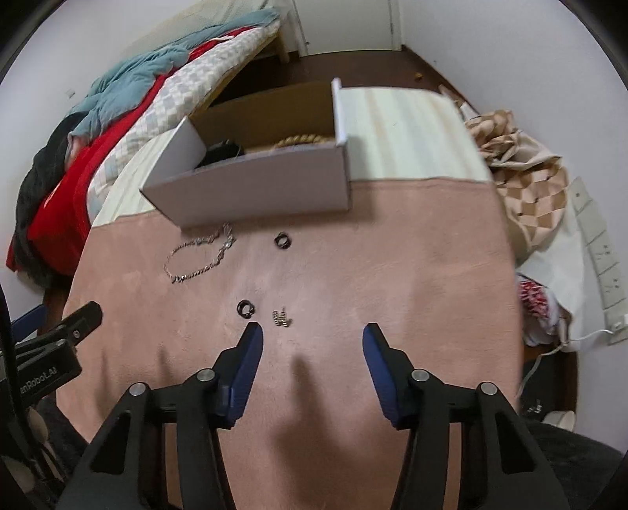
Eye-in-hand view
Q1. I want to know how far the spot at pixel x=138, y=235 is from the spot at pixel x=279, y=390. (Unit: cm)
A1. around 24.9cm

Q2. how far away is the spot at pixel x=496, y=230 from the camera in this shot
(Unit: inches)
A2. around 6.4in

